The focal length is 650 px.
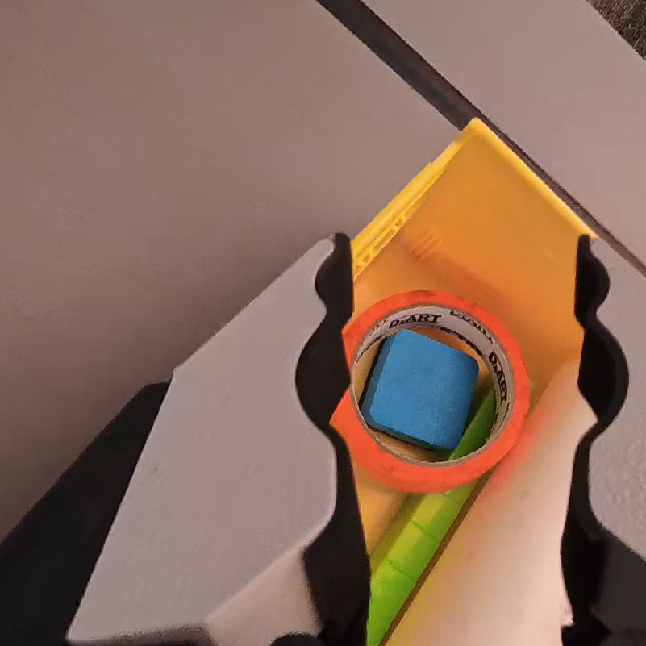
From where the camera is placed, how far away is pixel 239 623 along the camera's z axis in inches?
2.70

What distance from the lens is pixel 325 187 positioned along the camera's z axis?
360mm

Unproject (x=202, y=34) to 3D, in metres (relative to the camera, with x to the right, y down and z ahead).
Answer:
(-0.058, -0.153, 0.362)

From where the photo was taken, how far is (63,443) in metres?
0.30

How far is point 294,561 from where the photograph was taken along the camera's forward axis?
7.2cm

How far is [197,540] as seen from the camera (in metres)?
0.08

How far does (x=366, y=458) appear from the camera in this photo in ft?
0.96

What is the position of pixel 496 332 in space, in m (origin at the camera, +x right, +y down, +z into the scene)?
(0.090, 0.005, 0.317)

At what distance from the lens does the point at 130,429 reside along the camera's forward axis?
9.4cm

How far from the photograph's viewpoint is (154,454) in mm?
89

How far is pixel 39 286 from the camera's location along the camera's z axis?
314 mm
